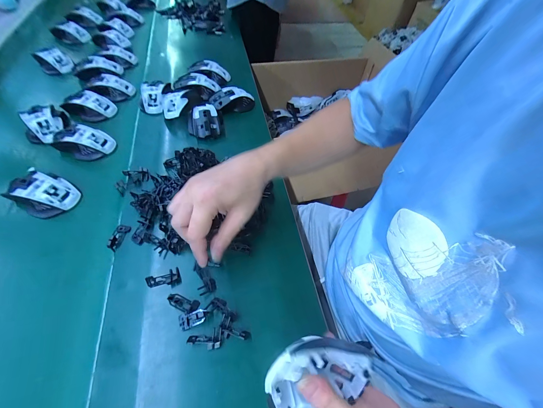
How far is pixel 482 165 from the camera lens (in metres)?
0.195

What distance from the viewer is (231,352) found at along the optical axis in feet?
0.991

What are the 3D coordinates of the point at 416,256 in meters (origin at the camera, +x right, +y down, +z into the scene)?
(0.156, 0.057, 0.248)

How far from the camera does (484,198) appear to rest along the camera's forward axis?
199 millimetres

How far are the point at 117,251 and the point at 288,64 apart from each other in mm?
781

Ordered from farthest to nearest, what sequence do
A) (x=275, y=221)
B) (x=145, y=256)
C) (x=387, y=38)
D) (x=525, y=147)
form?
(x=387, y=38) → (x=275, y=221) → (x=145, y=256) → (x=525, y=147)

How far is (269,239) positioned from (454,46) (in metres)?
0.332

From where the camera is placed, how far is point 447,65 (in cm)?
22.1

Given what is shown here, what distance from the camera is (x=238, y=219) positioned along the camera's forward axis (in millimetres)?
288

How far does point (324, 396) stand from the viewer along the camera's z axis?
195 mm

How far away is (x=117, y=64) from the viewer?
2.204 feet

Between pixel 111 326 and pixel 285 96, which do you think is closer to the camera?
pixel 111 326

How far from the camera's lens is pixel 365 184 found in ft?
2.088

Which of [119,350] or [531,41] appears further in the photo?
[119,350]

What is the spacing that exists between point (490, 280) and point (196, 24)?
3.599 ft

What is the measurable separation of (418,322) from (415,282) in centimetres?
6.0

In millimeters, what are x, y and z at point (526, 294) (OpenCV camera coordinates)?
(193, 68, 174)

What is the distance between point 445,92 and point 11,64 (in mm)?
1092

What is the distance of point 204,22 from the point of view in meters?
0.863

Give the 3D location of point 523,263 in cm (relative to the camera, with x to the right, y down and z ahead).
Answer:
(19.8, 4.6, 18.1)

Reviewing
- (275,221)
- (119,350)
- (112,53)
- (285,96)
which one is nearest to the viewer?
(119,350)

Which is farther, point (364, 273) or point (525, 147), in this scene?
point (364, 273)

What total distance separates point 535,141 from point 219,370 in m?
0.382
